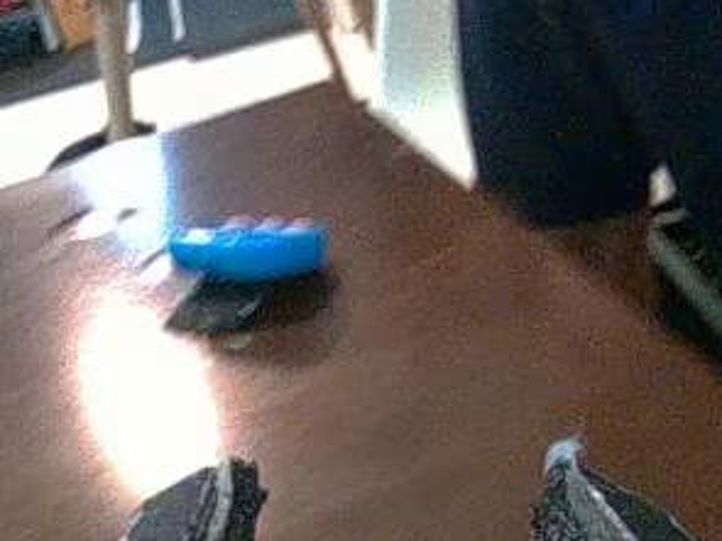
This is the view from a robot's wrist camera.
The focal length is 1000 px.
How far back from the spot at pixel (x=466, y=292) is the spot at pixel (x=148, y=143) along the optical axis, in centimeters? The camera's distance to the spot at pixel (x=148, y=143) is greater than its distance to the spot at pixel (x=466, y=292) by 25.9 cm.
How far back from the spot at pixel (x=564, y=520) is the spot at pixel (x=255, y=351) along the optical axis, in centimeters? The camera's distance to the spot at pixel (x=255, y=351) is greater than its distance to the spot at pixel (x=564, y=520) by 32.2 cm.
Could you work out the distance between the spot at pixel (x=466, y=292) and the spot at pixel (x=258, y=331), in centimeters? The distance of the spot at pixel (x=466, y=292) from the spot at pixel (x=258, y=331) is about 9.1 cm.
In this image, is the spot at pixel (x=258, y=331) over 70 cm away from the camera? No.
